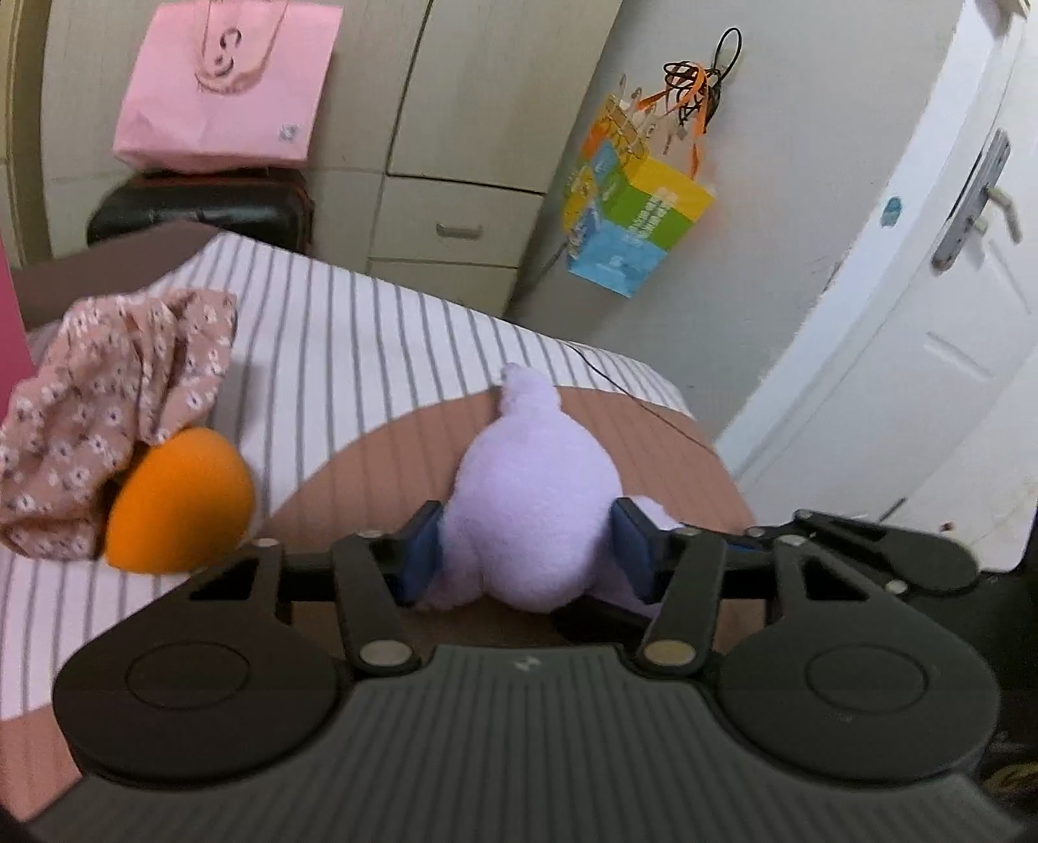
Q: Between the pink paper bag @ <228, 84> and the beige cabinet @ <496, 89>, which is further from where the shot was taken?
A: beige cabinet
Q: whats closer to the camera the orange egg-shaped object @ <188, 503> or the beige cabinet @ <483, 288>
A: orange egg-shaped object
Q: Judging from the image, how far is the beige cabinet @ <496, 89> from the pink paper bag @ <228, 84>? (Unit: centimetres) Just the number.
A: 47.2
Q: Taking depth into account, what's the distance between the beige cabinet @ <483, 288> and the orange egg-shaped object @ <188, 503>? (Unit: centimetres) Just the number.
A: 102.0
